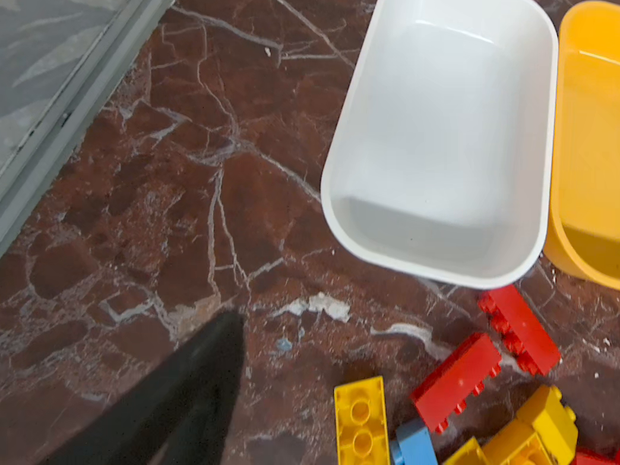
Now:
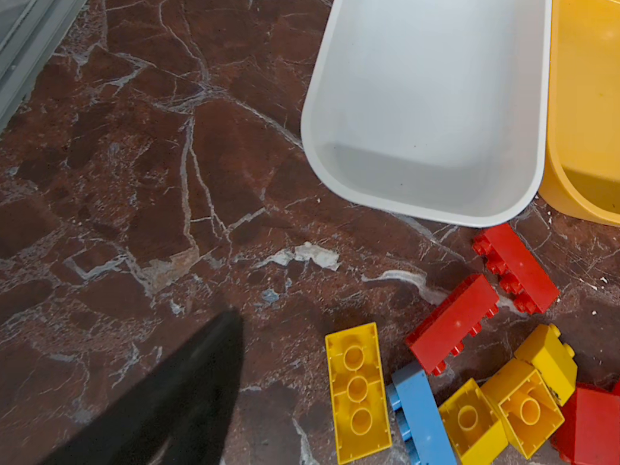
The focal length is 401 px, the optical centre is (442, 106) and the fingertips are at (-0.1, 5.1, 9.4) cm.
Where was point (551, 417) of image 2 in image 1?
out of view
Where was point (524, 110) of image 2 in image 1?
[529, 172]
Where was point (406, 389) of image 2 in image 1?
[409, 445]
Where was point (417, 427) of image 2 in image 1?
out of view
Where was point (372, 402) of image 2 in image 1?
[376, 457]
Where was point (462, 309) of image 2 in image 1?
[466, 366]
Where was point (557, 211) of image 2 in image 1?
[561, 270]
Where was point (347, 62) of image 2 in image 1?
[365, 120]
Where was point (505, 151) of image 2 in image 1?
[510, 212]
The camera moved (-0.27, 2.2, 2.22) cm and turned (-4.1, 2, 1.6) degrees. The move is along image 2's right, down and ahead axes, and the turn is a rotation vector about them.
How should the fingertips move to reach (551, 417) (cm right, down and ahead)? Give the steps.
Same point in image 1: out of view, so can't triangulate
Depth ≈ 24.9 cm
Right of the camera ≈ 6.8 cm
Down from the camera ≈ 18.1 cm
From the fingertips = (right, down, depth) − fingertips = (6.8, 18.1, 24.9) − (-0.1, 5.1, 9.4) = (6.9, 13.0, 15.5) cm
Between the fingers? no
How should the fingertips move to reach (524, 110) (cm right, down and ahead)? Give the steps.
Same point in image 1: (529, 172)
Lens distortion: small, but non-square pixels can throw off triangulation
Depth ≈ 31.1 cm
Right of the camera = (x − centre x) × depth ÷ focal length = (524 − 442) × 31.1 ÷ 401 = 6.4 cm
Down from the camera = (y − centre y) × depth ÷ focal length = (110 − 106) × 31.1 ÷ 401 = 0.3 cm
From the fingertips = (right, down, depth) − fingertips = (6.4, 0.3, 31.1) − (-0.1, 5.1, 9.4) = (6.5, -4.8, 21.7) cm
Between the fingers? no
